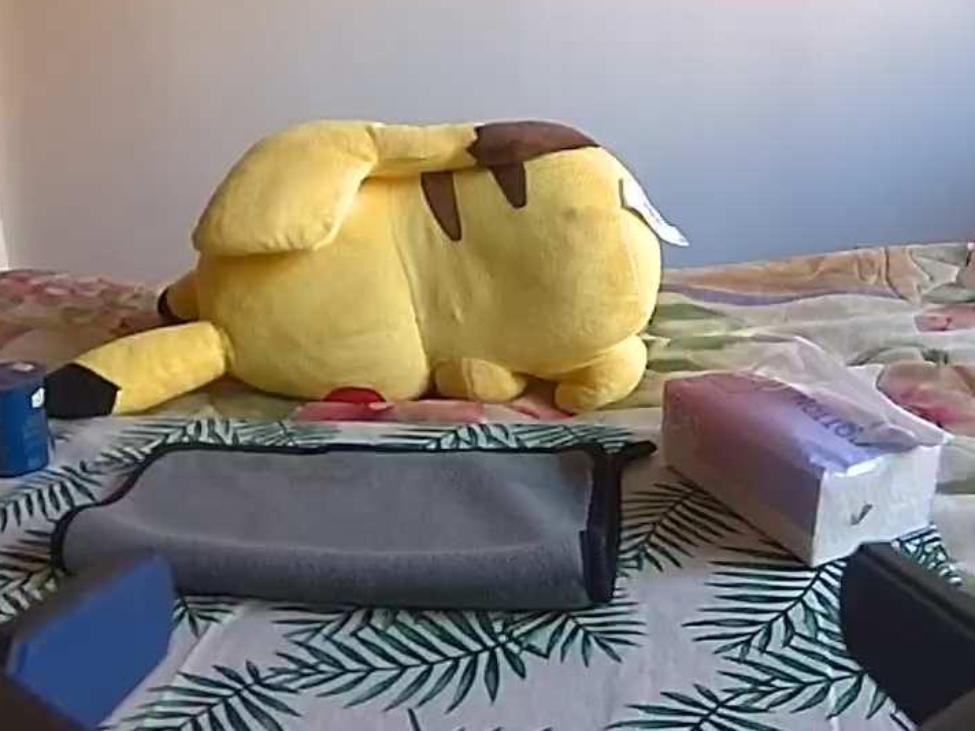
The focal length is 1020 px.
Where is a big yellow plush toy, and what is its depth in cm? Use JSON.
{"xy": [366, 253], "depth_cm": 76.8}
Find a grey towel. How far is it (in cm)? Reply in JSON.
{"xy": [282, 526], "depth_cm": 52.9}
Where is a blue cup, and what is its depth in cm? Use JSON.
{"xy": [0, 396], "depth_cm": 59.6}
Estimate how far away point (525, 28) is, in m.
1.696
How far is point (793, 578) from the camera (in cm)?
47.1
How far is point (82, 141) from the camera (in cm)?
187.5
